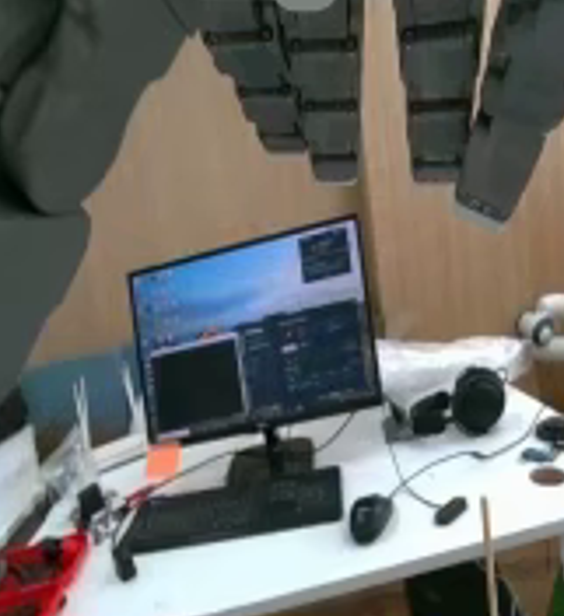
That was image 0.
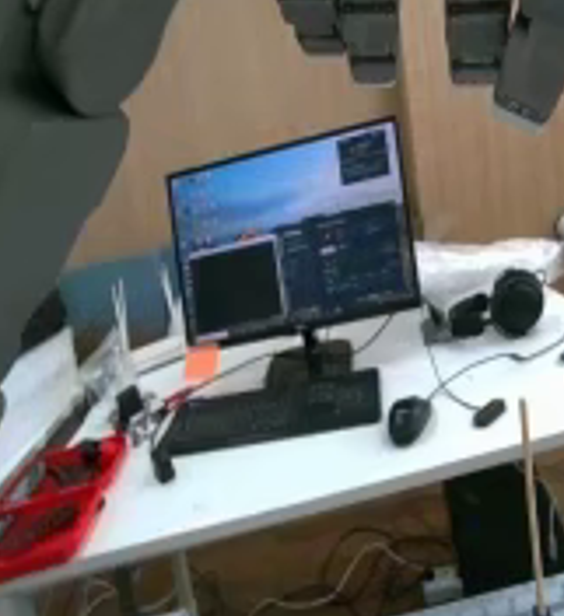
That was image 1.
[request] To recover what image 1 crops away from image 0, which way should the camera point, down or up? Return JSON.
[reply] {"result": "up"}
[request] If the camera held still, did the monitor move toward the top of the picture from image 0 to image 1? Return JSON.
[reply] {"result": "yes"}
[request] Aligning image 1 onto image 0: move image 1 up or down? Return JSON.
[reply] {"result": "down"}
